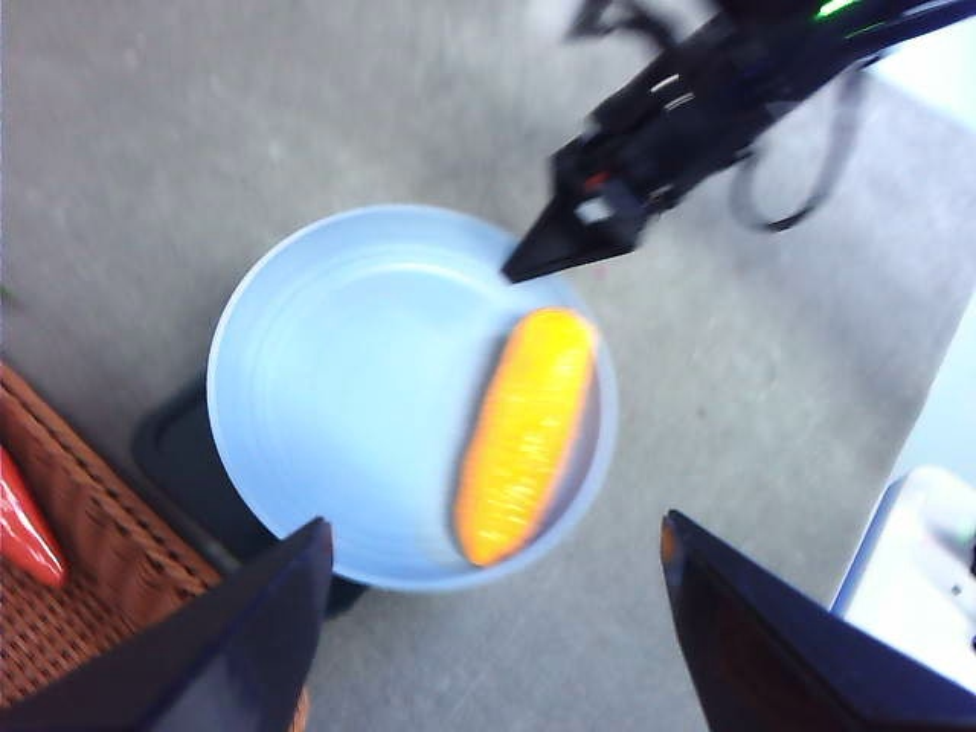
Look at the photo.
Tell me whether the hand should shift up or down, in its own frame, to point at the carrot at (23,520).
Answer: Down.
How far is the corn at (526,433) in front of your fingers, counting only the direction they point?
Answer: 230 mm.
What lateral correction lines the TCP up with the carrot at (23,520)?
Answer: Left by 236 mm.
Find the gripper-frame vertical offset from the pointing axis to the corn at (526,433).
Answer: Down by 93 mm.
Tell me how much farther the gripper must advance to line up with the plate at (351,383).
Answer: 261 mm.
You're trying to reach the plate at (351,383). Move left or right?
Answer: Left.
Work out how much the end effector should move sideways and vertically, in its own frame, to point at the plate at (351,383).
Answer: Left by 85 mm, then down by 76 mm.
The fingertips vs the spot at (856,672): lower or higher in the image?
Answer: Higher.
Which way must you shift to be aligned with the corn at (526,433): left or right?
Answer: Right.
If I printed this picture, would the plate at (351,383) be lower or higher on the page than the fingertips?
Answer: Higher.
